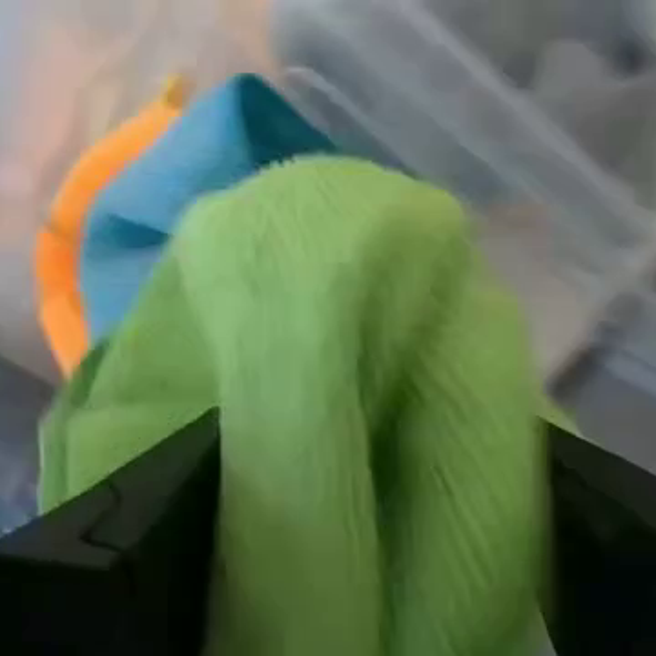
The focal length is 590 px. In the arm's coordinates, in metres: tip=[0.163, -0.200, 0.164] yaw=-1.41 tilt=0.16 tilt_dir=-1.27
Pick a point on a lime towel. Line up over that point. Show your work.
Lime towel: at (352, 328)
Going straight down, the gripper lands at: (372, 436)
Offset right in the image ≈ -0.008 m
Offset up in the image ≈ 0.027 m
Image right, in the arm's axes = (cos(yaw), sin(yaw)) = (cos(-1.41), sin(-1.41)) = (0.160, -0.987)
Image up, in the arm's axes = (-sin(yaw), cos(yaw)) = (0.987, 0.160)
Move = offset right * image right + offset up * image up = -0.008 * (0.160, -0.987) + 0.027 * (0.987, 0.160) = (0.025, 0.012) m
Goal = tip + move = (0.163, -0.200) + (0.025, 0.012) = (0.188, -0.188) m
Distance to move = sqrt(0.025^2 + 0.012^2) = 0.028 m
Lined up to begin with (within 0.02 m)? 0.028 >= 0.02, so no
